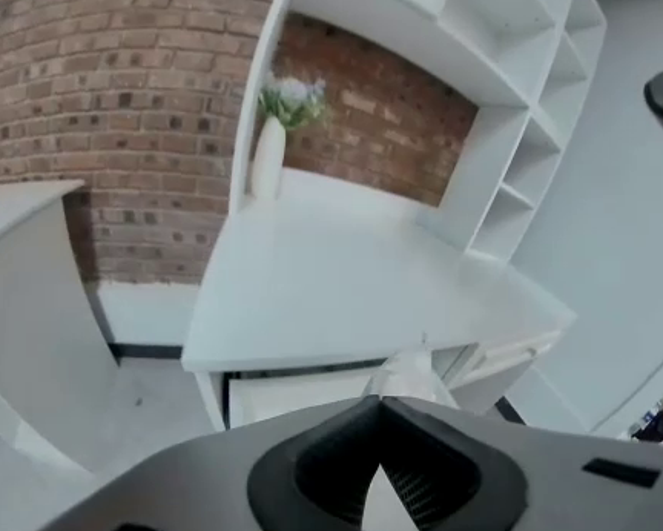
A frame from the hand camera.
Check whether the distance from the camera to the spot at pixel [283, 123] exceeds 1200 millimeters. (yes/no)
no
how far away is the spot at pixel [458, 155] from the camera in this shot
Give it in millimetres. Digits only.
806
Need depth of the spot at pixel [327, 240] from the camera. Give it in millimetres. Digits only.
469
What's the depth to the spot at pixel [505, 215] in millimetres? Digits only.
766
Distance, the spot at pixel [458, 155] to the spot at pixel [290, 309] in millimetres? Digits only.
916
